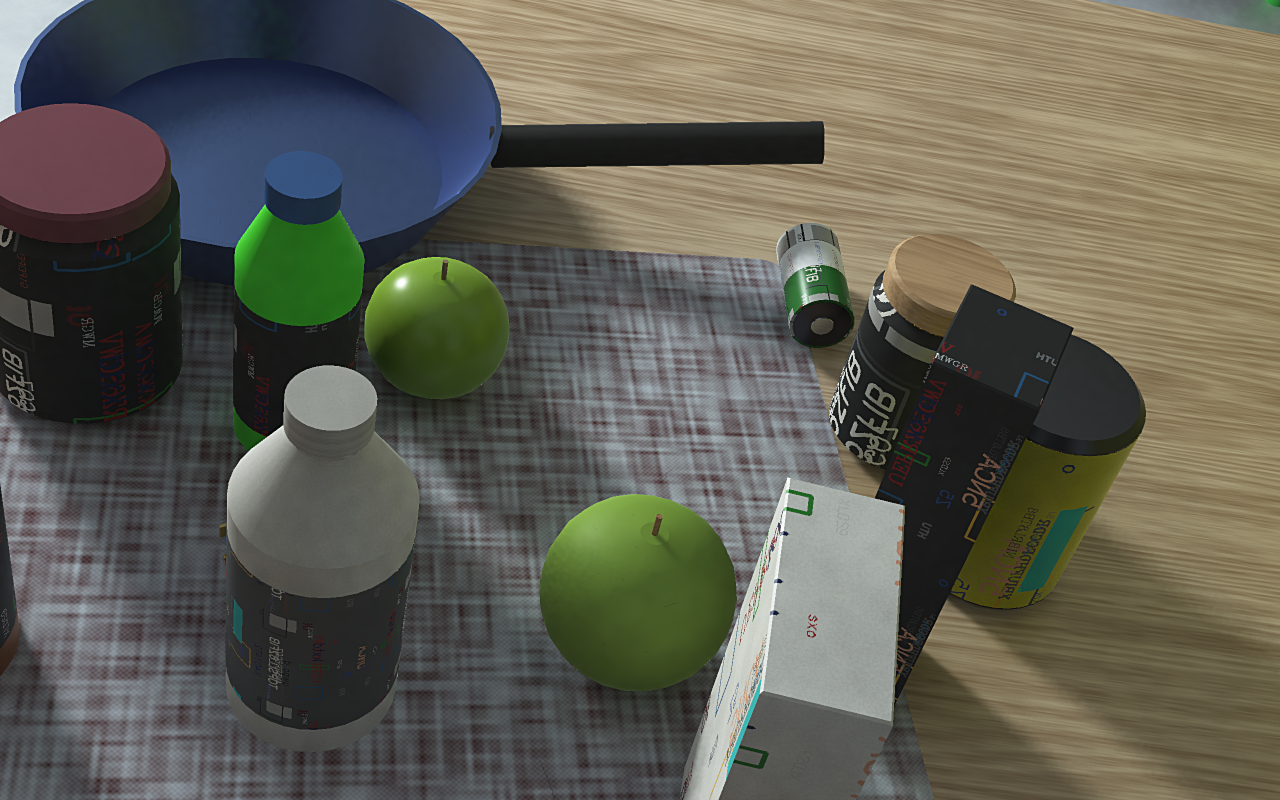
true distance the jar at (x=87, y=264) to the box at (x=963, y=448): 348 mm
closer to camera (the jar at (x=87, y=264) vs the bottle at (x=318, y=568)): The bottle
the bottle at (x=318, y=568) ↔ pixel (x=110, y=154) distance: 224 mm
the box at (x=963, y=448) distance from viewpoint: 581 mm
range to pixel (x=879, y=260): 911 mm
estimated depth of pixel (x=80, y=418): 718 mm
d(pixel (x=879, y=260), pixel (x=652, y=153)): 145 mm
